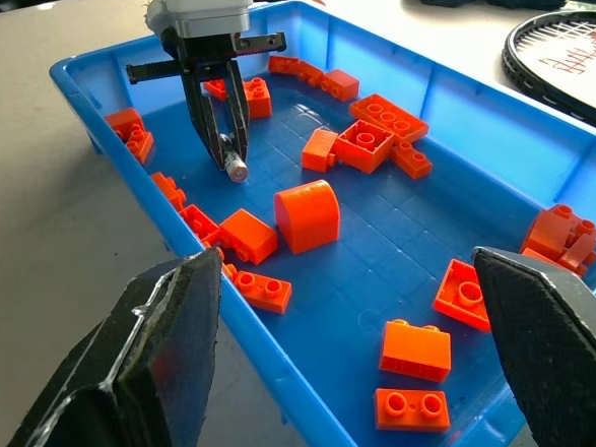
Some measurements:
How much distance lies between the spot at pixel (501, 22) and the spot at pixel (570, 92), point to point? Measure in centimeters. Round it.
~21 cm

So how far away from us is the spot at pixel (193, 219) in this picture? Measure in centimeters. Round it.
The camera is 24 cm from the spot at pixel (193, 219).

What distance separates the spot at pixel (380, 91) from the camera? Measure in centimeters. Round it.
The depth is 33 cm.

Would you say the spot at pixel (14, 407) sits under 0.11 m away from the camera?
no

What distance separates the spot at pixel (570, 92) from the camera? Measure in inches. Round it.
13 in from the camera.

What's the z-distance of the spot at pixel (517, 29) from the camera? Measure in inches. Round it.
It's 17 in away.

